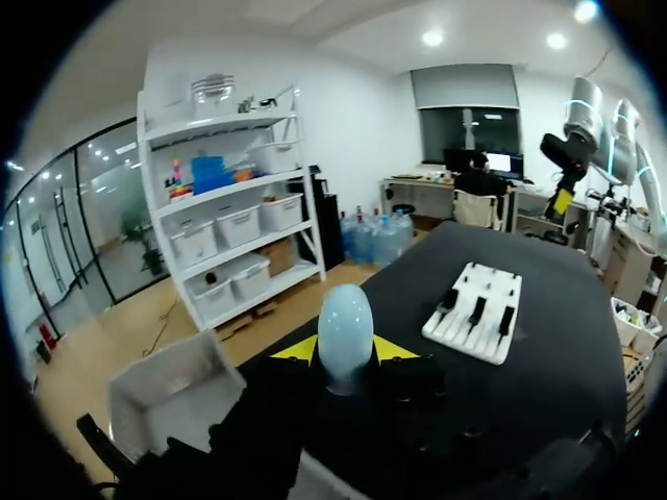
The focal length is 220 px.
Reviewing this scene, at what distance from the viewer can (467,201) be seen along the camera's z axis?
170.7cm

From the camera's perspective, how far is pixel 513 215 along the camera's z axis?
1.97m

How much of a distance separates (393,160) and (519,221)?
1.94m

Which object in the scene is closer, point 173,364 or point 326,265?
point 173,364

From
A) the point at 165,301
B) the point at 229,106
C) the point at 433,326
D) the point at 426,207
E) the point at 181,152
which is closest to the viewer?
the point at 433,326

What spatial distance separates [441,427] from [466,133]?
340.6 cm

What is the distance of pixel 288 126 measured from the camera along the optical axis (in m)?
1.60

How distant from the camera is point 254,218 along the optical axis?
4.573 ft

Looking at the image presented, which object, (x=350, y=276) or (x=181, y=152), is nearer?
(x=181, y=152)

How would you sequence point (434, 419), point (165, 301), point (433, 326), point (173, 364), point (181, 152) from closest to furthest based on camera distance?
1. point (434, 419)
2. point (173, 364)
3. point (433, 326)
4. point (181, 152)
5. point (165, 301)

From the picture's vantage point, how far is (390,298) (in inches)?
17.65

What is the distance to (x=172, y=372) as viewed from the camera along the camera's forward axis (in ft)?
0.76

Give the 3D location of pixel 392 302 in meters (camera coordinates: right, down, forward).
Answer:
(0.099, 0.099, 0.434)

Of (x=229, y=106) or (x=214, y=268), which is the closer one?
(x=229, y=106)

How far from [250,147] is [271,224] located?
76.8 cm

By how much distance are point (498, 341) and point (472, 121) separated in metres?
3.25

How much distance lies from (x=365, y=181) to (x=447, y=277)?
2361 mm

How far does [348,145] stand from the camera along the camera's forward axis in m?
2.33

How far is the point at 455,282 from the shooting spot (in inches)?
18.27

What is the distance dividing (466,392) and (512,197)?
2595 mm

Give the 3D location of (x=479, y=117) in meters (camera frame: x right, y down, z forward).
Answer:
(1.903, -1.920, 2.183)

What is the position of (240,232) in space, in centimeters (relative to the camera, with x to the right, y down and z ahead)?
(-69.2, -14.4, 134.8)

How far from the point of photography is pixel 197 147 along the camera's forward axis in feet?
4.25
